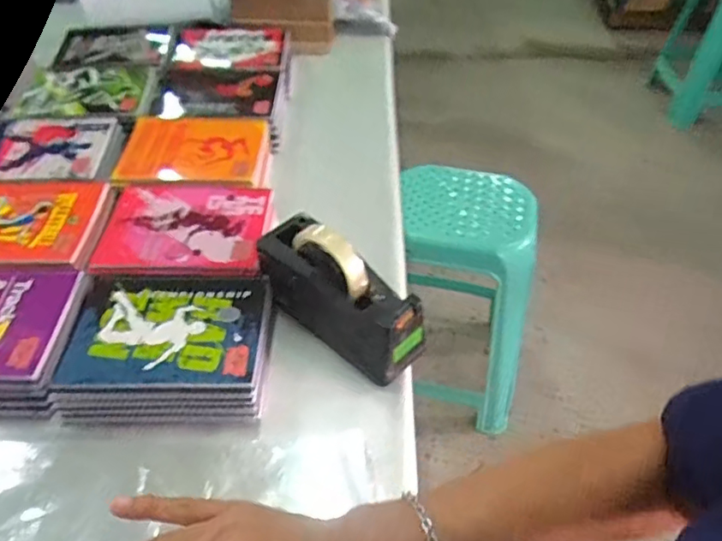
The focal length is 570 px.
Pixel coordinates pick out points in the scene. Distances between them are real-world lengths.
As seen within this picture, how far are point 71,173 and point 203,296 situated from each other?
0.966 ft

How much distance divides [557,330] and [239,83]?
107.7 centimetres

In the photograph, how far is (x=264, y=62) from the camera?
0.97 meters

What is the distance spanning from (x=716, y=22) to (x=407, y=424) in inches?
75.23

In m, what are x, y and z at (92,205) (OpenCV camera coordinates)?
(-0.336, -0.082, 0.719)

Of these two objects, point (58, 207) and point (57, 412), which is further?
point (58, 207)

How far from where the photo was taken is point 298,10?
1.12m

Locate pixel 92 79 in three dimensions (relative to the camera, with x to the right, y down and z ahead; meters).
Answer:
(-0.424, -0.302, 0.903)

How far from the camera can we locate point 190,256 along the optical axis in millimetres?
665

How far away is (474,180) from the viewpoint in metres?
1.19

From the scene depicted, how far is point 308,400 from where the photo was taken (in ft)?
1.95

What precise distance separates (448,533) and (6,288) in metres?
0.54

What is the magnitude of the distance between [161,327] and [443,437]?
928 mm

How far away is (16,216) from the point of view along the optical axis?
696 millimetres

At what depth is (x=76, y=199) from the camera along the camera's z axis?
72.2 centimetres

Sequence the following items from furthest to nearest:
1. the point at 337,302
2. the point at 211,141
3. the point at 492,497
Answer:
the point at 211,141
the point at 337,302
the point at 492,497

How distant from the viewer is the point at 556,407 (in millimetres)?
1395

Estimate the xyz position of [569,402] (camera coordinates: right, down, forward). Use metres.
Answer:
(0.509, 0.324, 1.400)

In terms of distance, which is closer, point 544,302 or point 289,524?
point 289,524

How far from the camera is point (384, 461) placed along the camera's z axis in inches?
21.96

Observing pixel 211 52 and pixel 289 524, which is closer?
pixel 289 524

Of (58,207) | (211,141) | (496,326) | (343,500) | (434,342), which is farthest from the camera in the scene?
(434,342)

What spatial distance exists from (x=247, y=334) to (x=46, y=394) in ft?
0.66
